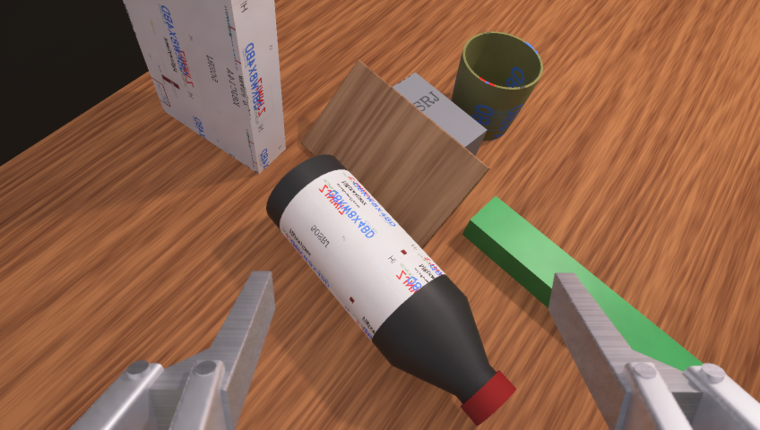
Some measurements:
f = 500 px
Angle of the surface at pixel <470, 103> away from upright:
4 degrees
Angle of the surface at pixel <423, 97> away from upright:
90 degrees
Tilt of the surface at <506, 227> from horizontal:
0 degrees
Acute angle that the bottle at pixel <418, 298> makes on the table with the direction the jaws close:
49 degrees
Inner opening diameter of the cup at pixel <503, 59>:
2.3 inches
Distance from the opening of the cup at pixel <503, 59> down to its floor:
2.3 inches
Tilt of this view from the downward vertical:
32 degrees
